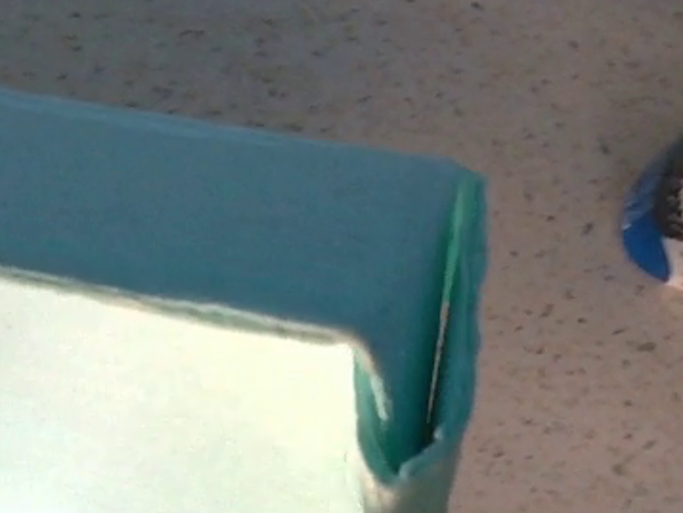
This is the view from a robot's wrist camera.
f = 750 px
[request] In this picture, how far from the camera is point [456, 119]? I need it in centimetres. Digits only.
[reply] 27.0
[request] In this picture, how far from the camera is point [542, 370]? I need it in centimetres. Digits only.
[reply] 25.2
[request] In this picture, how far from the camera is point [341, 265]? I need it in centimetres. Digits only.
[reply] 6.4
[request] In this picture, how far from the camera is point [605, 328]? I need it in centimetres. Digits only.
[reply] 25.8
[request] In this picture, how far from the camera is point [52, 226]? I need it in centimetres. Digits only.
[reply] 6.8
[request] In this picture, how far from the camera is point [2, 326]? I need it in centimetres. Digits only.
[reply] 13.9
